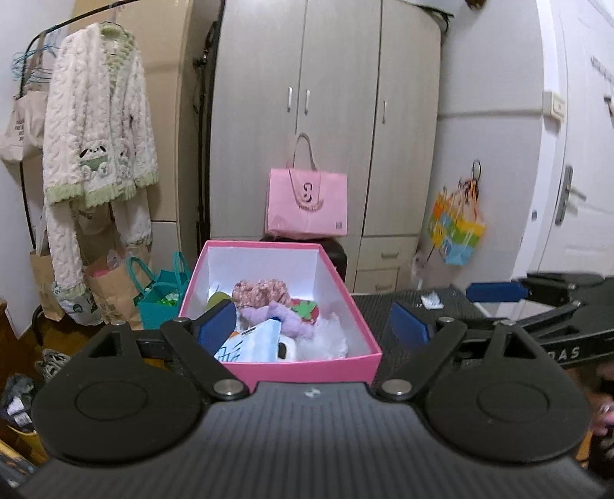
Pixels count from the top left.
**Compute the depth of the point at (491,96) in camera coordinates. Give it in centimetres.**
88.0 centimetres

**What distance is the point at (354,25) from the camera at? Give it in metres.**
1.000 metres

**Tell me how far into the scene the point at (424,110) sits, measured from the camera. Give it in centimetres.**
121.5 centimetres

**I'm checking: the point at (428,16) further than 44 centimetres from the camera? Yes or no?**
yes

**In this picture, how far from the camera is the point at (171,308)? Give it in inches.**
36.1 inches

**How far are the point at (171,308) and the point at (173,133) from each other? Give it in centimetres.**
74.3 centimetres

